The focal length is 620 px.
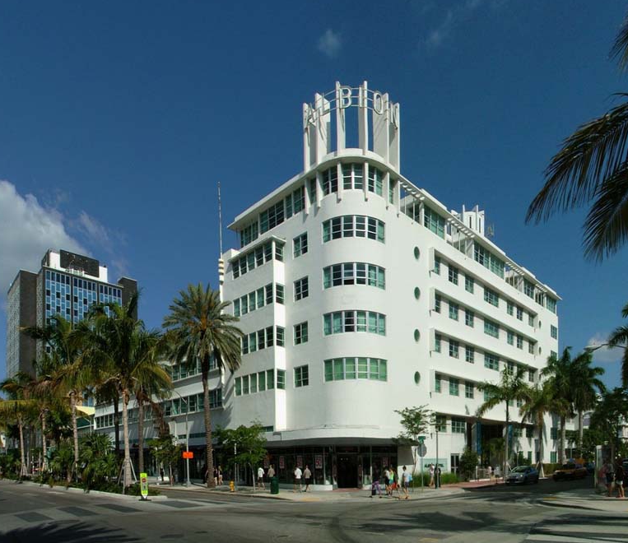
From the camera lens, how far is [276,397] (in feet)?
156

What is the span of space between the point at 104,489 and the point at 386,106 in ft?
114

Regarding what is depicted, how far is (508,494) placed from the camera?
36083 millimetres

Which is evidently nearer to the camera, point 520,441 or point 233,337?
point 233,337

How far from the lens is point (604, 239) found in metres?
9.31

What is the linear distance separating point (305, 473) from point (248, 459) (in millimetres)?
3963

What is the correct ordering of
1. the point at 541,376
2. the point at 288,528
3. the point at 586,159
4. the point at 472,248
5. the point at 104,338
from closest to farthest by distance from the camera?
the point at 586,159
the point at 288,528
the point at 104,338
the point at 472,248
the point at 541,376

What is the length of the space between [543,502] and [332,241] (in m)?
23.5

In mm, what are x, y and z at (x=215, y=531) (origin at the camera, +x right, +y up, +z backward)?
(-2884, -7608, -17986)

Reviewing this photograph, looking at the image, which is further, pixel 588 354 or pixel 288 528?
pixel 588 354

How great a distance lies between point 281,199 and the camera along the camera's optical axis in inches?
2098

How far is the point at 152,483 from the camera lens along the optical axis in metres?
61.5

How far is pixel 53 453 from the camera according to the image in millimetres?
51800

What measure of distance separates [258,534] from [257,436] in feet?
85.8

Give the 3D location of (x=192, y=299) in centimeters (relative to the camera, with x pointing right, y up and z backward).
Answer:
(-958, -217, -4857)

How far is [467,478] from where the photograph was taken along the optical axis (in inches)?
2067

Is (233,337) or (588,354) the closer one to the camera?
(233,337)

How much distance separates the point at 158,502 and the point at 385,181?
28.5m

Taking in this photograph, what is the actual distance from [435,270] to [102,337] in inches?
1124

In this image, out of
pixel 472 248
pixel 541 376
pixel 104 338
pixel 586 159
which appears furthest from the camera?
pixel 541 376

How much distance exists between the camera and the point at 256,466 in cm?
4524

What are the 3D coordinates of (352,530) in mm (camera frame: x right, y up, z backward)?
(1151, -7698, -18278)

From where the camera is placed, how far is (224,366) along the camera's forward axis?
176 ft
